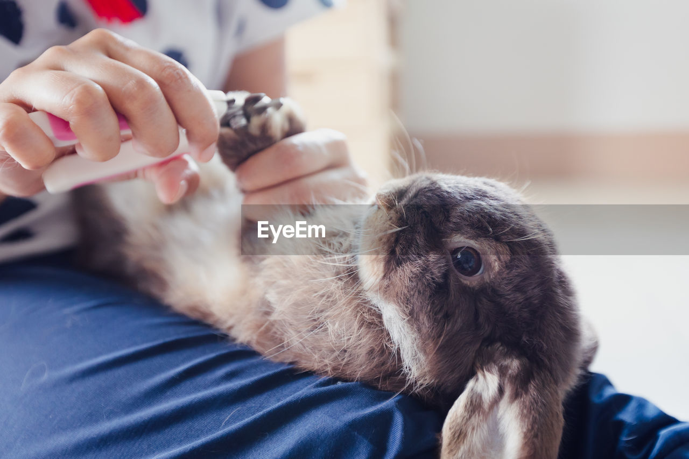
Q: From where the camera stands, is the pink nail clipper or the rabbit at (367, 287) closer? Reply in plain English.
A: The pink nail clipper sits closer.
